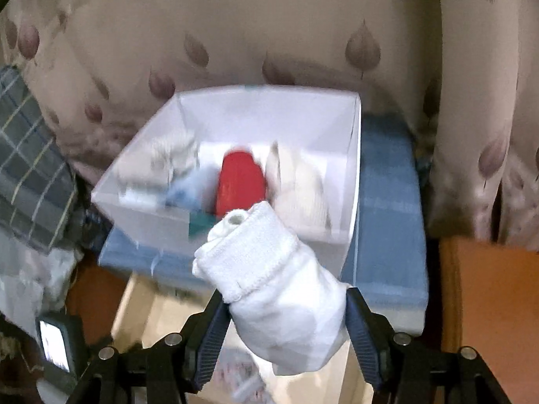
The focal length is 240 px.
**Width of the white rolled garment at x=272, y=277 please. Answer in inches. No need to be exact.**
2 inches

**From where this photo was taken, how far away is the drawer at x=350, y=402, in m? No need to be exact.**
0.29 meters

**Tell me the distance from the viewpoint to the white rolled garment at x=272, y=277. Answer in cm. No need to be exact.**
10 centimeters

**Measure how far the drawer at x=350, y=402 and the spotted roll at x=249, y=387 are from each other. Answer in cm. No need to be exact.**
15 centimeters

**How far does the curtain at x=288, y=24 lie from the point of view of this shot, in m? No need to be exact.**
0.25 meters

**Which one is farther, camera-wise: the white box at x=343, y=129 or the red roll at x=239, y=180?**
the white box

